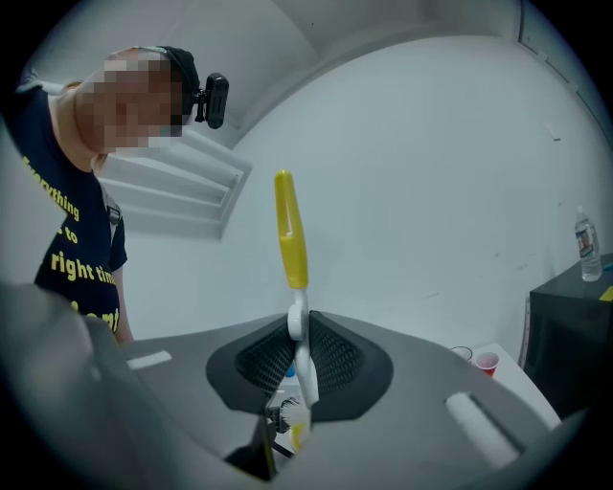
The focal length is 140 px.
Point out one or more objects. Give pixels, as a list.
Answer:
- brush (292, 240)

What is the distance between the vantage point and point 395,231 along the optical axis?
1.537 ft

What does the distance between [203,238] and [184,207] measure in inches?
11.85

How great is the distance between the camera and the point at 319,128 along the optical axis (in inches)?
27.01

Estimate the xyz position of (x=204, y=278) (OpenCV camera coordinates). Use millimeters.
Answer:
(-807, 284, 986)

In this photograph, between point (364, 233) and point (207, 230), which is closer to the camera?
point (364, 233)

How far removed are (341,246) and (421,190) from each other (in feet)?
1.224

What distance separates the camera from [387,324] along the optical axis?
0.447 m

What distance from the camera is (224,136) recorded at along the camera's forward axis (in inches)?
52.41

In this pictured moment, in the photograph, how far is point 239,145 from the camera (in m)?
1.162

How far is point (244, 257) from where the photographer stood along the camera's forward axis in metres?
0.906

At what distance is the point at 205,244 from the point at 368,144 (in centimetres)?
129.0

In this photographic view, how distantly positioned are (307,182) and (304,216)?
0.180m

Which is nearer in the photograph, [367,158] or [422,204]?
[422,204]

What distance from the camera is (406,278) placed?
43.3 cm

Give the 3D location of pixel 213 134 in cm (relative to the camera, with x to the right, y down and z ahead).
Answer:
(-104.4, -120.9, 122.0)

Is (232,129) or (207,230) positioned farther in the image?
(232,129)

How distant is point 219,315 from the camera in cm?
106.2
